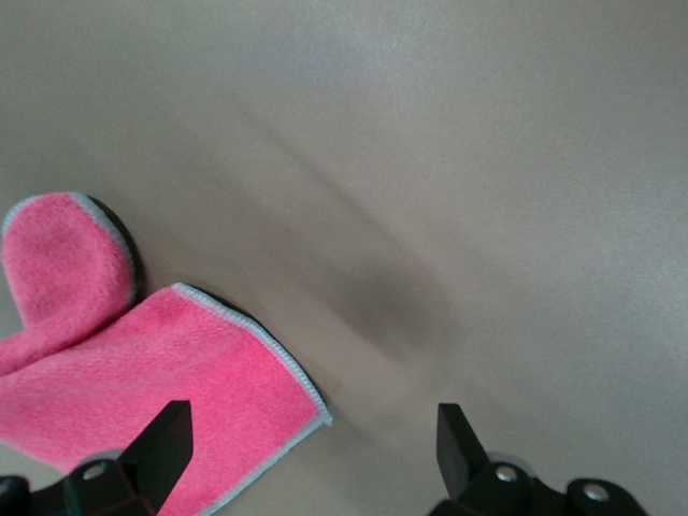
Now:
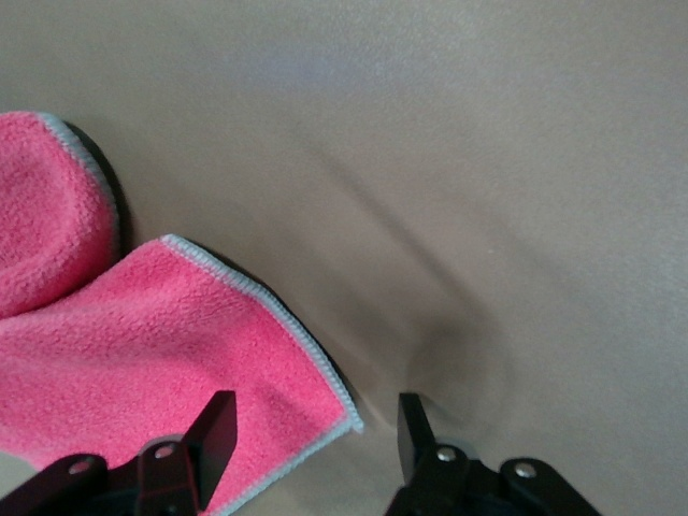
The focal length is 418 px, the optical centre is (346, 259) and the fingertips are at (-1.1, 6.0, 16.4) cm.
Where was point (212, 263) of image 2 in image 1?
[214, 305]
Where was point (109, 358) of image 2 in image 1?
[136, 381]
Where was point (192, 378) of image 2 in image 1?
[198, 393]
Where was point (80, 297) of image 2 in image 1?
[107, 334]
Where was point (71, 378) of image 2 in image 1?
[103, 399]
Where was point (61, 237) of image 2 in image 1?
[93, 289]
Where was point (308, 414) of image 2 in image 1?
[290, 414]
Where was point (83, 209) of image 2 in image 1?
[110, 267]
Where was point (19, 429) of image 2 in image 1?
[61, 441]
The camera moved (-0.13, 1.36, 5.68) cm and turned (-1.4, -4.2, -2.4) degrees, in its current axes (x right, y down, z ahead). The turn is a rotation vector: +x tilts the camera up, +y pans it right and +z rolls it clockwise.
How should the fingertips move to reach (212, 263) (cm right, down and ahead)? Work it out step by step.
Match in image 1: (214, 305)
Lens distortion: small
With the camera's turn undone = (214, 305) rotated by (1.4, 4.2, 2.4) degrees = (246, 289)
Parallax in x = 246 − 212 = 34 px
Pixels from centre = 246 − 346 = -100 px
Depth = (focal length × move right − pixels from centre × move ahead) / parallax = (418 × (-0.13) − (-100) × 5.68) / 34 = (-54.34 − (-568)) / 34 = 513.66 / 34 = 15.1 cm
Right of the camera = (x − centre x) × depth / focal length = (212 − 346) × 15.1 / 418 = -4.8 cm
Down from the camera = (y − centre y) × depth / focal length = (263 − 259) × 15.1 / 418 = 0.1 cm
From the fingertips = (right, down, depth) − fingertips = (-4.8, 0.1, 15.1) − (-1.1, 6.0, 16.4) = (-3.7, -5.9, -1.3) cm
Between the fingers? no
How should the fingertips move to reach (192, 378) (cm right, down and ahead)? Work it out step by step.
Match in image 1: (198, 393)
Lens distortion: small
With the camera's turn undone = (198, 393) rotated by (1.4, 4.2, 2.4) degrees = (228, 373)
Parallax in x = 228 − 192 = 36 px
Pixels from centre = 228 − 346 = -118 px
Depth = (focal length × move right − pixels from centre × move ahead) / parallax = (418 × (-0.13) − (-118) × 5.68) / 36 = (-54.34 − (-670.24)) / 36 = 615.9 / 36 = 17.1 cm
Right of the camera = (x − centre x) × depth / focal length = (192 − 346) × 17.1 / 418 = -6.3 cm
Down from the camera = (y − centre y) × depth / focal length = (378 − 259) × 17.1 / 418 = 4.9 cm
From the fingertips = (right, down, depth) − fingertips = (-6.3, 4.9, 17.1) − (-1.1, 6.0, 16.4) = (-5.2, -1.1, 0.7) cm
Between the fingers? no
